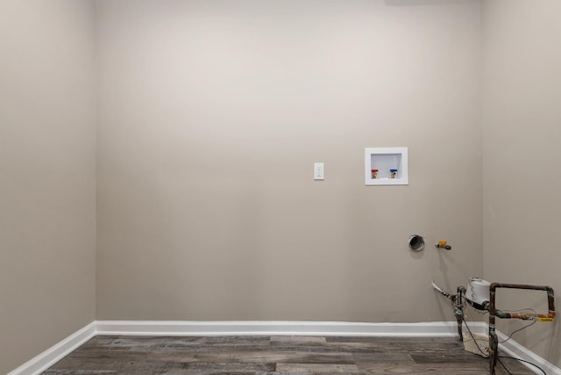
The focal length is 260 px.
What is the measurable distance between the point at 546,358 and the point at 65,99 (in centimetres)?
325

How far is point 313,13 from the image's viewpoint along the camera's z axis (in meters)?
1.93

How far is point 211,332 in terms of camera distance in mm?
1908

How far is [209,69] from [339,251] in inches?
64.5

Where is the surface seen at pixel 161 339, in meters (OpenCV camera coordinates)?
(-0.84, 1.07, 1.85)

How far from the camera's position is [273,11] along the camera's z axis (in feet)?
6.35

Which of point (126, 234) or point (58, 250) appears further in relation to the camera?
point (126, 234)

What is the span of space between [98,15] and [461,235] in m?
3.10

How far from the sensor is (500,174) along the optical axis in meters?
1.75

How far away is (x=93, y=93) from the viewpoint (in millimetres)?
1933

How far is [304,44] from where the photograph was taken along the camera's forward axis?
1.93 metres

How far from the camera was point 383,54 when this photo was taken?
1.92 meters

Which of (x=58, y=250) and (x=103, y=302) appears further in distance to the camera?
(x=103, y=302)

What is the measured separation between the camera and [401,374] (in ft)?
4.86

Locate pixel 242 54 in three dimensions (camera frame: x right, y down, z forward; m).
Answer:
(-0.28, -0.98, 1.94)

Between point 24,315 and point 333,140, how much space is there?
83.6 inches

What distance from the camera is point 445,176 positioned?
6.25ft

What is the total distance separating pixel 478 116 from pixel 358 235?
1220 millimetres

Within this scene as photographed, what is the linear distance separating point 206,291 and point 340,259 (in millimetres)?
1009

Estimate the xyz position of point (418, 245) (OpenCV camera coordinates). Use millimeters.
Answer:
(1003, 420, 1916)
